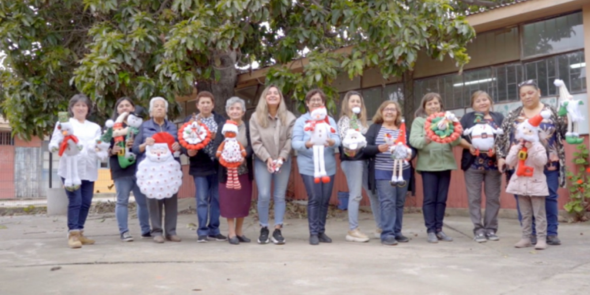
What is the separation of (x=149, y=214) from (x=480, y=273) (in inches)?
156

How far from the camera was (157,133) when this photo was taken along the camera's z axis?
264 inches

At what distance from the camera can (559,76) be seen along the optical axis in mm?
9367

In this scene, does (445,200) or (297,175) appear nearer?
(445,200)

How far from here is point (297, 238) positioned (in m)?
7.32

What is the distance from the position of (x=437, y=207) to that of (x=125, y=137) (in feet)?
12.4

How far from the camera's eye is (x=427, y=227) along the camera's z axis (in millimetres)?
6836

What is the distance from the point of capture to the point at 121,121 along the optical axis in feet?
22.7

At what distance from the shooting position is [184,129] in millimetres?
6598

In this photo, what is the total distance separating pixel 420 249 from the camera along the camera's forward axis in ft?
20.1

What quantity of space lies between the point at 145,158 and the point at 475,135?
12.4ft

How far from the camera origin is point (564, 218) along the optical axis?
9062 mm

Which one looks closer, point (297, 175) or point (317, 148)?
point (317, 148)

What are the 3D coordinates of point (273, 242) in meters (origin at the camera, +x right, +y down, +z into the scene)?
(-0.24, 1.10, 6.68)

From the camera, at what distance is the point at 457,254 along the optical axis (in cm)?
584

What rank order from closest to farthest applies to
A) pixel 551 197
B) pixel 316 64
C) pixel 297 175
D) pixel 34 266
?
pixel 34 266 → pixel 551 197 → pixel 316 64 → pixel 297 175

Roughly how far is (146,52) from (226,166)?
3.13m

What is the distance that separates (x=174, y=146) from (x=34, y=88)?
432cm

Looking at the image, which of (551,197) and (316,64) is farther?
(316,64)

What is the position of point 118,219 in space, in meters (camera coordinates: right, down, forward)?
(-2.15, 0.88, 7.00)

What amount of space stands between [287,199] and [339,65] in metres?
4.92

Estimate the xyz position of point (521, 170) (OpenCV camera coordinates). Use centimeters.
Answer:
(240, 24, 607)

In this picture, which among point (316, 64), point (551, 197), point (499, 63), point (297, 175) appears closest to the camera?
point (551, 197)
